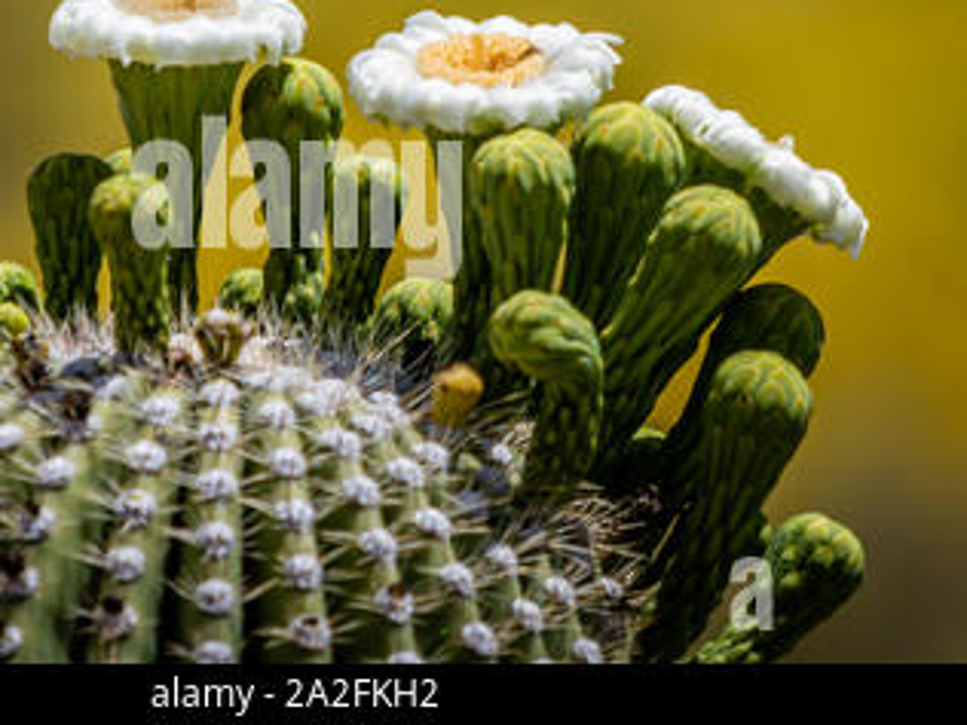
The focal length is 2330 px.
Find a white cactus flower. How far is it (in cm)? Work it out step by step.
Pixel: (481, 74)
Edge pixels: (350, 78), (619, 59)
Apparent size = √((619 − 350)² + (78 − 59)²) = 270 px
Actual size ≈ 6.7 cm
Distance = focal length × actual size ÷ apparent size = 2330 × 6.7 ÷ 270 = 57.8 cm
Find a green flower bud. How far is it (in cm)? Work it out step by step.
Pixel: (726, 490)
Edge pixels: (659, 659), (778, 356)
Apparent size = √((778 − 659)² + (659 − 356)²) = 326 px
Actual size ≈ 7.8 cm
Distance = focal length × actual size ÷ apparent size = 2330 × 7.8 ÷ 326 = 55.7 cm
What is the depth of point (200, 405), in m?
0.55
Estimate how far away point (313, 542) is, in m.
0.52
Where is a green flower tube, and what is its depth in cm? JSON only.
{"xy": [179, 71], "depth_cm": 58.8}
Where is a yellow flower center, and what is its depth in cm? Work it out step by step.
Pixel: (481, 59)
Edge pixels: (417, 59), (543, 59)
Apparent size = 543 − 417 = 126 px
Actual size ≈ 3.2 cm
Distance = focal length × actual size ÷ apparent size = 2330 × 3.2 ÷ 126 = 59.2 cm
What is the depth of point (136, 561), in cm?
51.5
